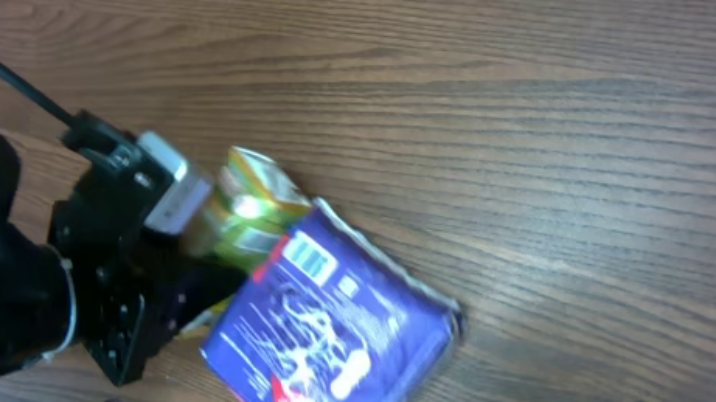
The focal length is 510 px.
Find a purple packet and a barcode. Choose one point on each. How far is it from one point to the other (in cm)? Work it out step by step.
Purple packet: pixel (334, 332), depth: about 29.4 cm
Barcode: pixel (306, 255), depth: about 30.7 cm
Gap across the image: about 4.8 cm
Depth gap = 30.7 - 29.4 = 1.3 cm
Distance = sqrt(gap across the image^2 + depth gap^2) = sqrt(4.8^2 + 1.3^2) = 5.0 cm
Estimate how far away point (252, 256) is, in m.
0.338
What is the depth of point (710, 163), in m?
0.293
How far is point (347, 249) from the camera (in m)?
0.304
